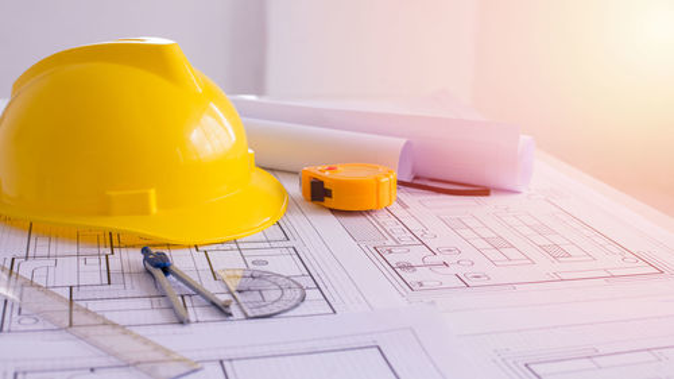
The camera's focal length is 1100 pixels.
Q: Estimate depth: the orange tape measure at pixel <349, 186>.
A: About 1047 mm.
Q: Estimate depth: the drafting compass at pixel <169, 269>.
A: About 876 mm.
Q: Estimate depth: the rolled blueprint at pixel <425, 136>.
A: About 1183 mm.
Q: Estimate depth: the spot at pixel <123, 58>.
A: About 977 mm.
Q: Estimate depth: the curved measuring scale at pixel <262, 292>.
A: About 859 mm.
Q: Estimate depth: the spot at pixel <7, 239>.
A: About 940 mm.
